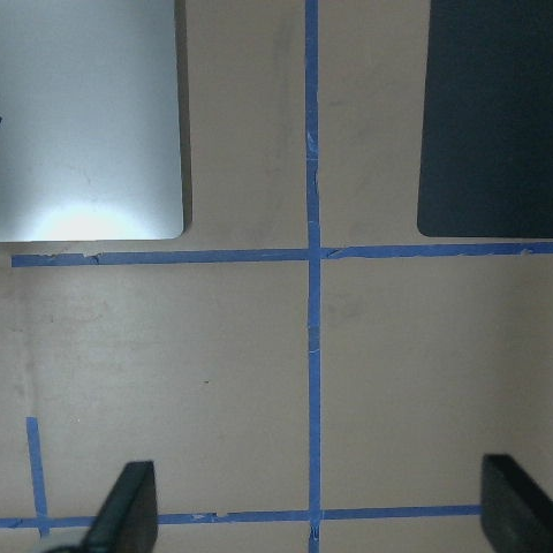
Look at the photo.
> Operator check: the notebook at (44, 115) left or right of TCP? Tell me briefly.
From what I can see, left.
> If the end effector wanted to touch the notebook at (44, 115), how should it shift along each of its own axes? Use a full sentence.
The gripper should go 19.2 cm left, 15.3 cm up and 27.2 cm forward.
